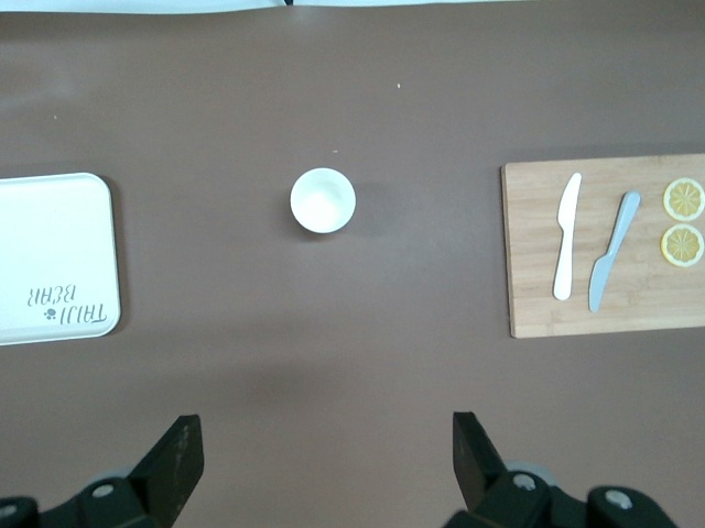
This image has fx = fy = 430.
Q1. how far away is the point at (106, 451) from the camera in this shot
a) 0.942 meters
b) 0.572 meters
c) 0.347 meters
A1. b

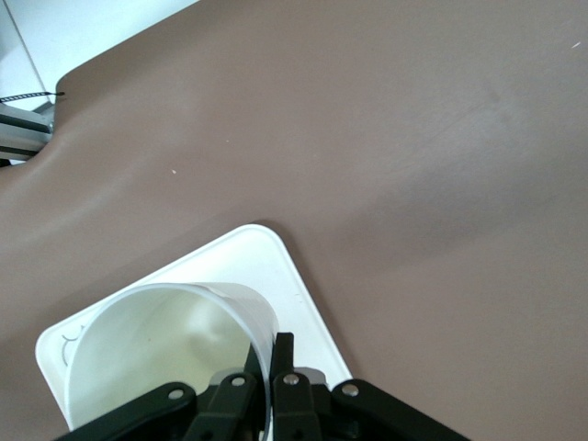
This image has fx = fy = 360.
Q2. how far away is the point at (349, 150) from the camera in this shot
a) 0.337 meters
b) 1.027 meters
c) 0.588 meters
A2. a

